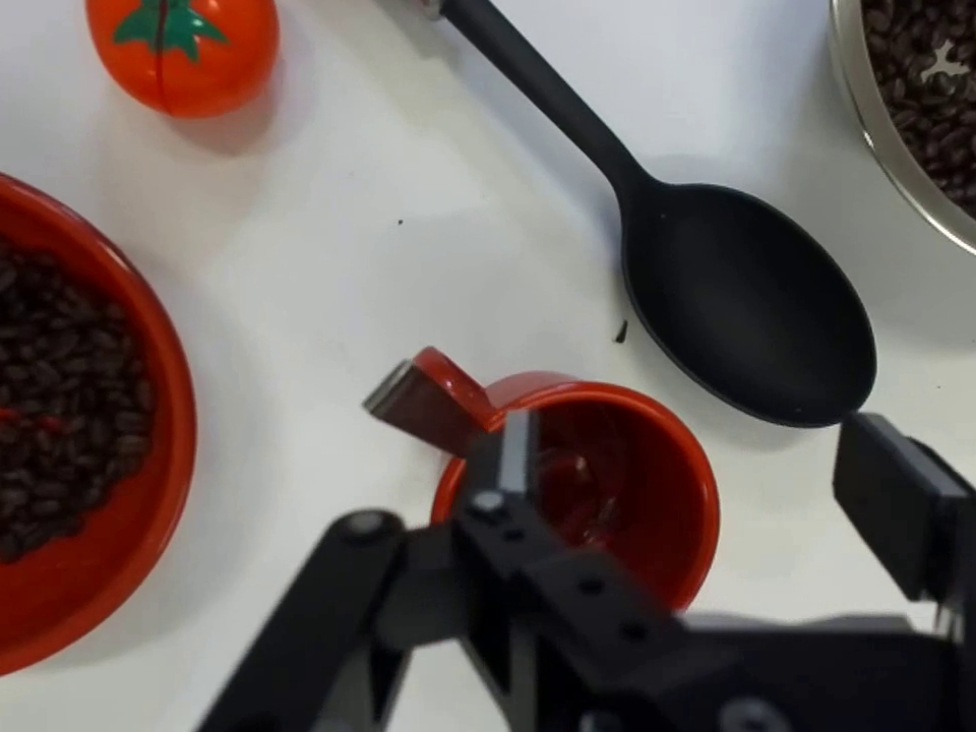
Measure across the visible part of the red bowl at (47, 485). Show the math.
Actual size ≈ 14.2 cm
Edges: (47, 195), (47, 657)
Apparent size = 657 − 195 = 462 px
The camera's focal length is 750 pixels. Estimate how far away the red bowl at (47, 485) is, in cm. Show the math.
Depth = focal length × actual size / apparent size = 750 × 14.2 / 462 = 23.1 cm
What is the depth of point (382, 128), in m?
0.283
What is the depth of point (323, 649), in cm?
8.8
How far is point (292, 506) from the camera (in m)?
0.296
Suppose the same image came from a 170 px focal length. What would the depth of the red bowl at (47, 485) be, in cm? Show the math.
Depth = focal length × actual size / apparent size = 170 × 14.2 / 462 = 5.2 cm
